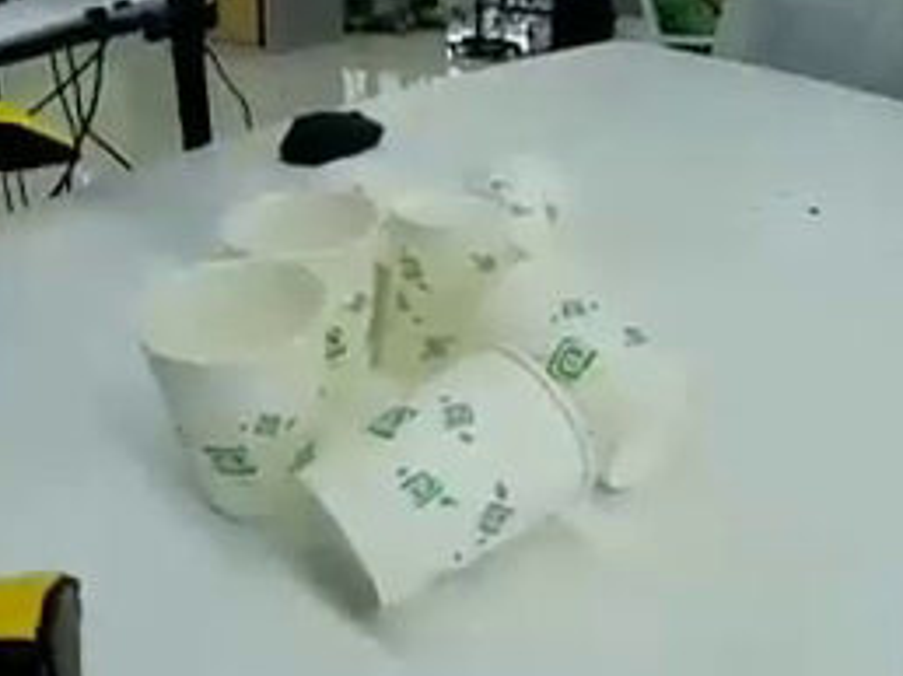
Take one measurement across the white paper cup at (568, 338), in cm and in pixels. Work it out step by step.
True span: about 10.2 cm
Endpoints: (511, 271), (670, 458)
Apparent span = sqrt((670 - 511)^2 + (458 - 271)^2) = 245 px
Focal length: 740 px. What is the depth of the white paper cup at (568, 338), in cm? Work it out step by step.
Distance from the camera = focal length * true span / apparent span = 740 * 10.2 / 245 = 30.8 cm
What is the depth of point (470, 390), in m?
0.247
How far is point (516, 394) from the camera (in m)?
0.245
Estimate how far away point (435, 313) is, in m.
0.330
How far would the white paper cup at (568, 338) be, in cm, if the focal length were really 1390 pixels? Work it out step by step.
Distance from the camera = focal length * true span / apparent span = 1390 * 10.2 / 245 = 57.9 cm
